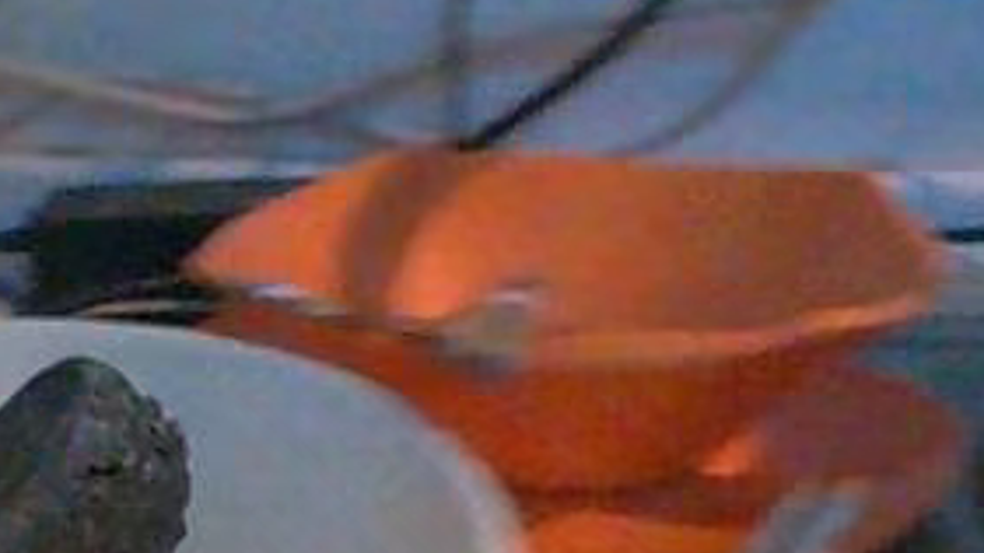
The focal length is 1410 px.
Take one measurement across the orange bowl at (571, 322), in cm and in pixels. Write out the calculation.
Real span: about 14.9 cm
Opposite edges: (220, 312), (882, 331)
Apparent span = sqrt((882 - 220)^2 + (331 - 312)^2) = 662 px
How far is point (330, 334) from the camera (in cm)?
30.6
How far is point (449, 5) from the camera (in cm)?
50.4
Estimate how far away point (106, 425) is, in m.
0.092
